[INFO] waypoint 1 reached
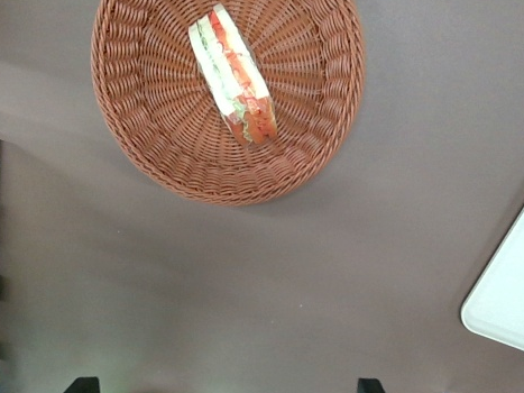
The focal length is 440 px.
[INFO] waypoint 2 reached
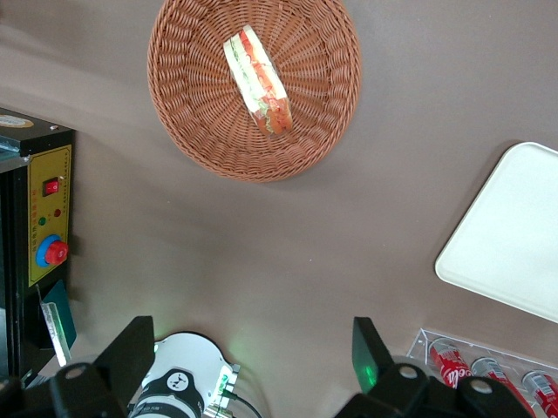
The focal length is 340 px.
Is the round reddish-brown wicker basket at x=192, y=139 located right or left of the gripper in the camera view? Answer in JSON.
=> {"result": "left"}
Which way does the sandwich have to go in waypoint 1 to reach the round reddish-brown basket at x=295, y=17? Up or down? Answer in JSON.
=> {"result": "up"}
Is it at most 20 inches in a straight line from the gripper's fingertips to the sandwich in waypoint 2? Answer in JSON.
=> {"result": true}
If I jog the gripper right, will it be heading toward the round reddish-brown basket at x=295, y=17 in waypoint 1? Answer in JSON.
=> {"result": true}
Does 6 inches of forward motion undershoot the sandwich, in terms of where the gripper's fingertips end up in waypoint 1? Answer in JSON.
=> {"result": true}
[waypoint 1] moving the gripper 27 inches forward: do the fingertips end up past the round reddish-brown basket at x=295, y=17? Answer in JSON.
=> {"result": true}
